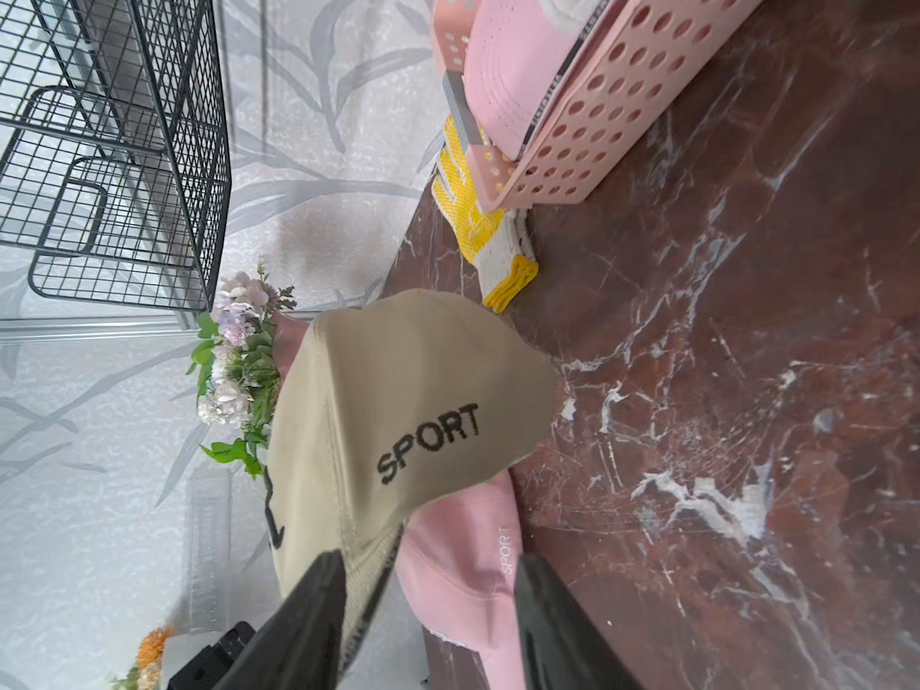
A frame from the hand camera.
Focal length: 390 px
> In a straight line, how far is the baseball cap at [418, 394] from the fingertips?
My estimate: 5.1 centimeters.
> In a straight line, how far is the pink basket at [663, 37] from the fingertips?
My estimate: 24.6 centimeters.
